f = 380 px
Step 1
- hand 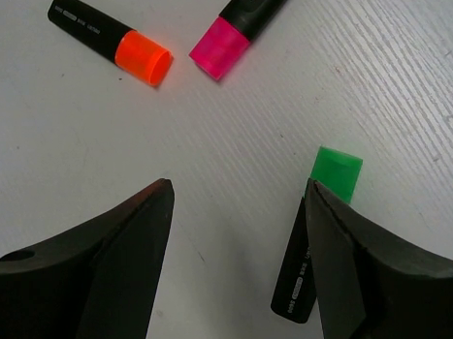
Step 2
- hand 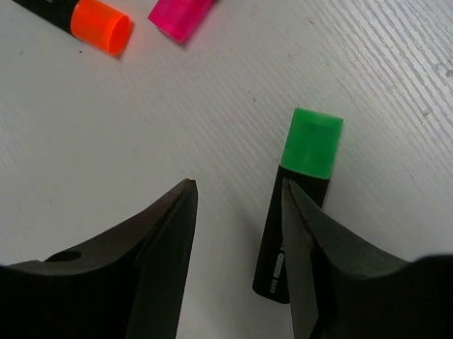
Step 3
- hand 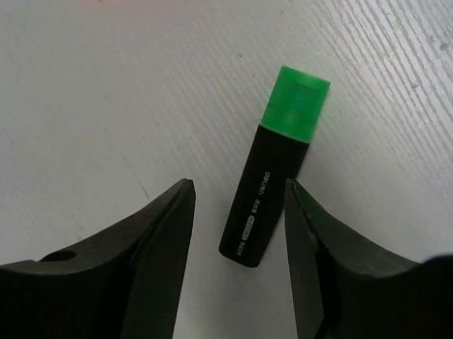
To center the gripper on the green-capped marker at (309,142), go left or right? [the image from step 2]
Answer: right
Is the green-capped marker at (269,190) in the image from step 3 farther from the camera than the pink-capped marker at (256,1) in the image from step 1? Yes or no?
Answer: no
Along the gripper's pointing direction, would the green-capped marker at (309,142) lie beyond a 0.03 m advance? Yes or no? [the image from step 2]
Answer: yes
